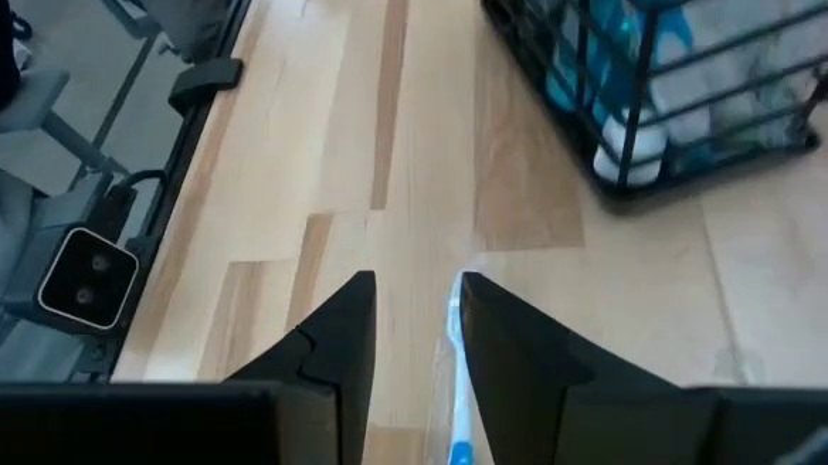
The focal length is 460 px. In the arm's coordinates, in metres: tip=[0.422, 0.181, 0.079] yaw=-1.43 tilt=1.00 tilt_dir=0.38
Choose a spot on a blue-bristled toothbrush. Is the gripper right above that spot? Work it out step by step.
Blue-bristled toothbrush: pixel (461, 444)
Going straight down, the gripper lands at: (479, 379)
Gap right in the picture ≈ -0.009 m
Gap up in the picture ≈ -0.023 m
Picture right, in the arm's axes = (cos(yaw), sin(yaw)) = (cos(-1.43), sin(-1.43)) = (0.140, -0.990)
Picture up, in the arm's axes = (-sin(yaw), cos(yaw)) = (0.990, 0.140)
Move = gap right × picture right + gap up × picture up = -0.009 × (0.140, -0.990) + (-0.023) × (0.990, 0.140) = (-0.024, 0.006) m
New position = tip + move = (0.422, 0.181) + (-0.024, 0.006) = (0.398, 0.187) m
Distance to move = √((-0.024)² + 0.006²) = 0.025 m
Lined up (within 0.02 m)? 0.025 ≥ 0.02, so no
